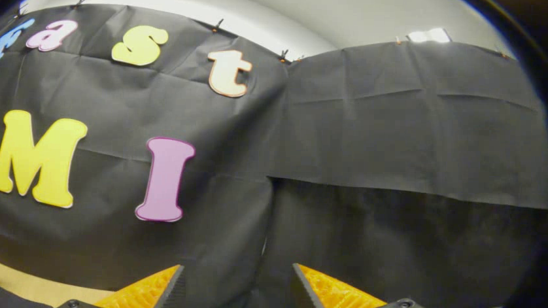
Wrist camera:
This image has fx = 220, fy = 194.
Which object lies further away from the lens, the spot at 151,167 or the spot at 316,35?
That would be the spot at 316,35.

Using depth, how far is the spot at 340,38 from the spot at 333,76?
The distance is about 66 inches.

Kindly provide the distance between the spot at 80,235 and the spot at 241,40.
That's roughly 47 inches.

